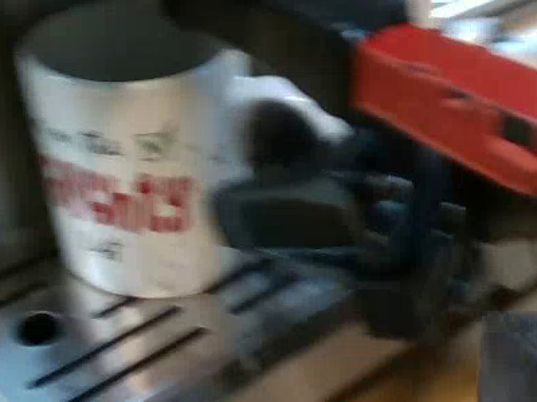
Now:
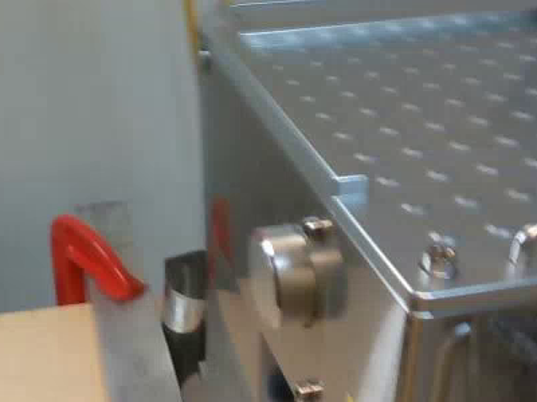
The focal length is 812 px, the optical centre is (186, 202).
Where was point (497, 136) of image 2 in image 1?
out of view
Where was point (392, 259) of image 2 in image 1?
out of view
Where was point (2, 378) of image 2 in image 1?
out of view
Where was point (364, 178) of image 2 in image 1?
out of view
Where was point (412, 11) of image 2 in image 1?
out of view
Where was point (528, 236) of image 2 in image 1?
out of view
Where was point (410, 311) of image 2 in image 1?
out of view
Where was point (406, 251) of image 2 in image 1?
out of view
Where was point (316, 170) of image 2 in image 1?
out of view
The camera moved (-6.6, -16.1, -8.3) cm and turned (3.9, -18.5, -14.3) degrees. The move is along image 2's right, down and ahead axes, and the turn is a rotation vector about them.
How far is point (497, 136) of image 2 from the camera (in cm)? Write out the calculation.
Same point in image 1: out of view, so can't triangulate
Estimated depth ~ 29.0 cm
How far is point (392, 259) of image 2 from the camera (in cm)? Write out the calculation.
Same point in image 1: out of view, so can't triangulate
Estimated depth ~ 22.5 cm
